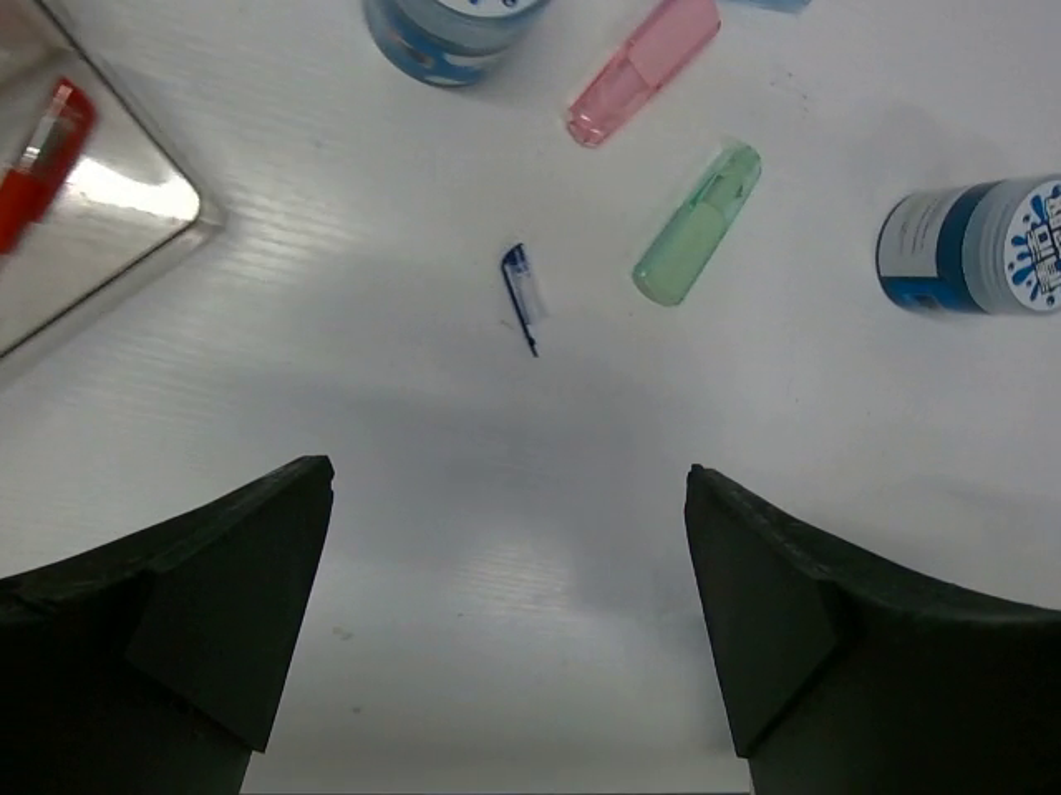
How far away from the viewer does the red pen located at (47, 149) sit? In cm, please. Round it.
~23 centimetres
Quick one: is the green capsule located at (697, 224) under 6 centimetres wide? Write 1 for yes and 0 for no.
1
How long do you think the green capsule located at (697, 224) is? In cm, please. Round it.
~9 centimetres
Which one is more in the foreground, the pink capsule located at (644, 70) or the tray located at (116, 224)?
the tray
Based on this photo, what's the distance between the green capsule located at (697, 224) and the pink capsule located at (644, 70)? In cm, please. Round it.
~7 centimetres
